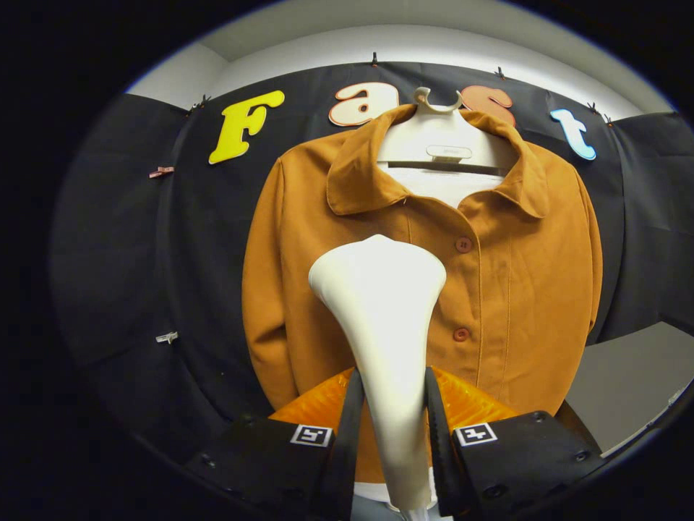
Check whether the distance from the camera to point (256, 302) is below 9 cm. No
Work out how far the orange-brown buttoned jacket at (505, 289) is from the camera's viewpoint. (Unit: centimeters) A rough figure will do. 19 cm
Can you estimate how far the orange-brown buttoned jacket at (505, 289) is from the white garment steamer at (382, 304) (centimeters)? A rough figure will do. 14 cm
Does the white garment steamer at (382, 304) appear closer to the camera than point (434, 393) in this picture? No
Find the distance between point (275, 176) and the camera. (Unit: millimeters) 240 mm
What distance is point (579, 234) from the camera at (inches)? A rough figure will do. 6 in
